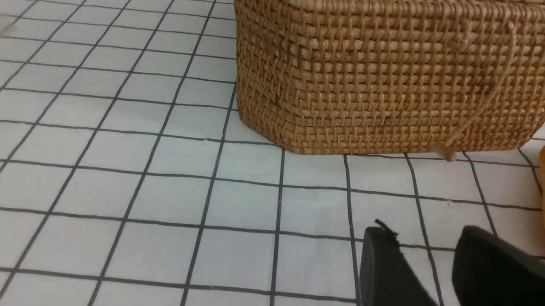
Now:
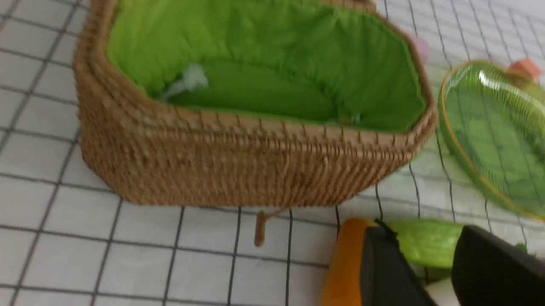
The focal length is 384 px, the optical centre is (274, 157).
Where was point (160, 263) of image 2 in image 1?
[336, 204]
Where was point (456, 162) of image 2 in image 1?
out of view
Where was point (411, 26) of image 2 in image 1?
out of view
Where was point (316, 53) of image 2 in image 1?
out of view
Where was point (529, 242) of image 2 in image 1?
out of view
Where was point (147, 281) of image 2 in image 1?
[328, 221]
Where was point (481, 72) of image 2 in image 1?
out of view
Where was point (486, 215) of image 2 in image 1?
out of view
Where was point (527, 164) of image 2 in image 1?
out of view
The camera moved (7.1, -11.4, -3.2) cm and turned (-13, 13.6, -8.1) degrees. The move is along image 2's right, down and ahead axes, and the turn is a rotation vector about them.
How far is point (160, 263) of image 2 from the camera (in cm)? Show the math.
In image 1: (336, 204)
Lens distortion: small
With the camera's turn undone = (336, 204) rotated by (13, -13.6, 8.1) degrees = (243, 118)
Shift in y = 118 - 263 = -145 px
Pixels from centre = 118 - 157 = -39 px
Depth = (focal length * move down - pixels from centre * move ahead) / shift = (384 * (-11.4) - (-39) * (-3.2)) / (-145) = (-4377.6 - 124.8) / (-145) = -4502.4 / (-145) = 31.1 cm
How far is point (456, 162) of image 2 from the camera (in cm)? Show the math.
In image 1: out of view, so can't triangulate
Depth ≈ 50.5 cm
